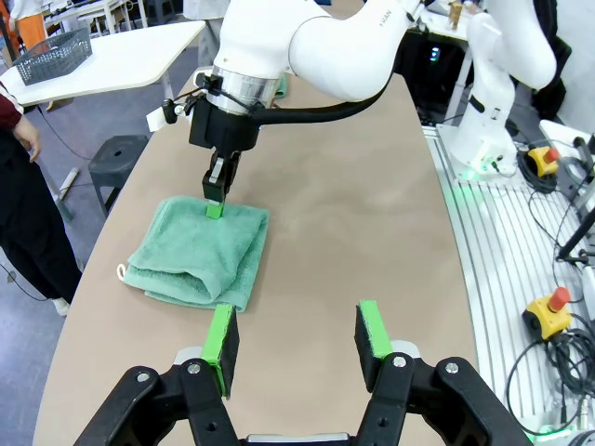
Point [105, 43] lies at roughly 116 cm from the camera.
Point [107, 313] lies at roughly 43 cm from the camera.
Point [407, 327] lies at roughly 43 cm from the camera.
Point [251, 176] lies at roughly 60 cm from the camera.
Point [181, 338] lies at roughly 41 cm from the camera.
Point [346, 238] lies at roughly 52 cm from the camera.
